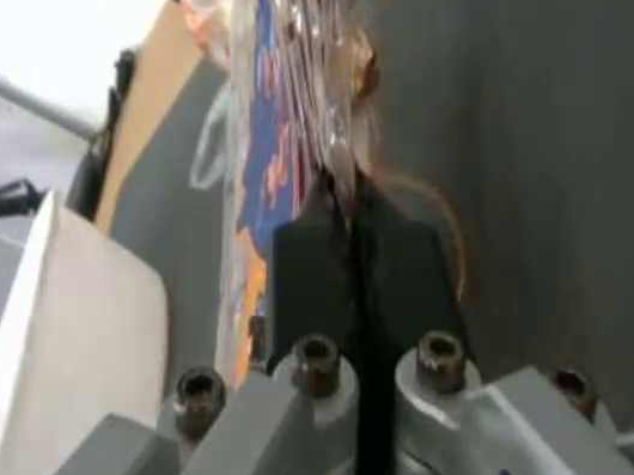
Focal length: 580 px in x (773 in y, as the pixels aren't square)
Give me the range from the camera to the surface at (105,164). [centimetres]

81.6cm

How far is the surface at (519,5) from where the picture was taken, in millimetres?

191mm

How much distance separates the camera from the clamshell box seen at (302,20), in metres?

0.141m

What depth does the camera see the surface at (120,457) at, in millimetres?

76mm

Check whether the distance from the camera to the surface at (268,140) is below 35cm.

yes

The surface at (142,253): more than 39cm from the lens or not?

yes

